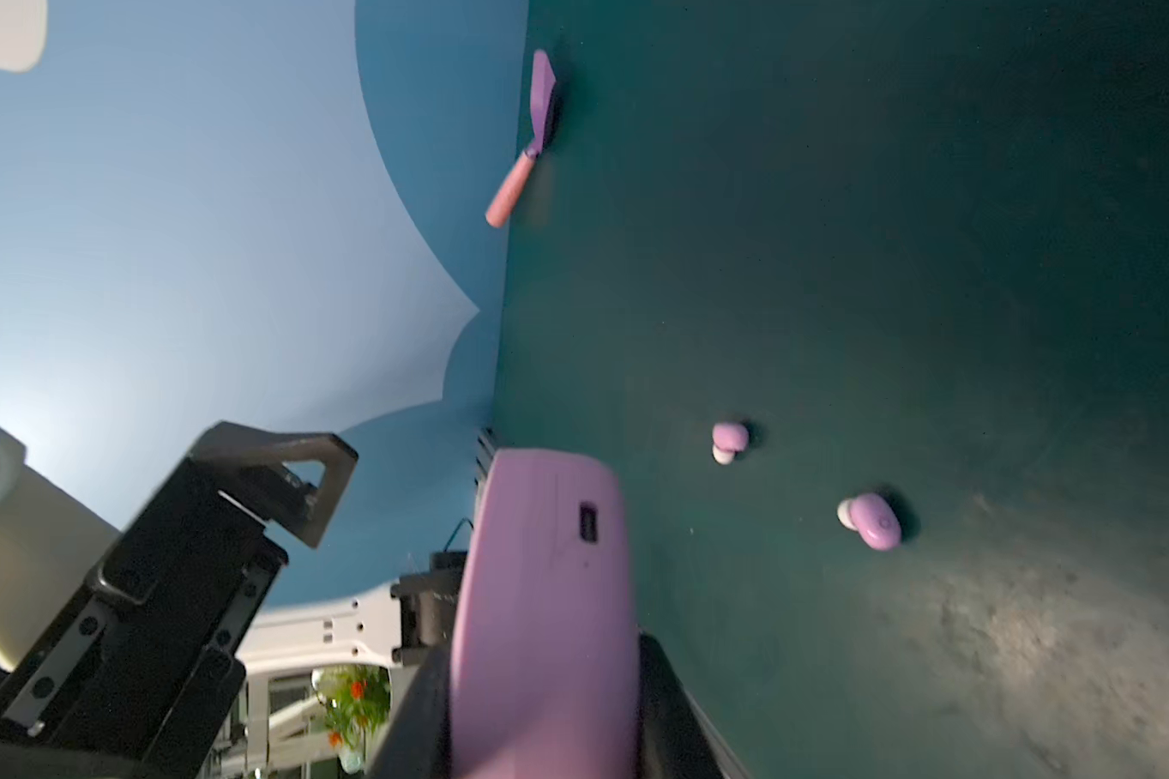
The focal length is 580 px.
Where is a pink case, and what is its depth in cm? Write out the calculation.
Position in the image: (546, 681)
Opposite edges: (453, 643), (637, 643)
Span in the image = 637 - 453 = 184 px
Actual span ≈ 2.5 cm
Depth = focal length × actual span / span in the image = 580 × 2.5 / 184 = 7.9 cm
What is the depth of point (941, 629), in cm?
22.7
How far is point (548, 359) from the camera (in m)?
0.607
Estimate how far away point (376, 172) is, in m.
0.721
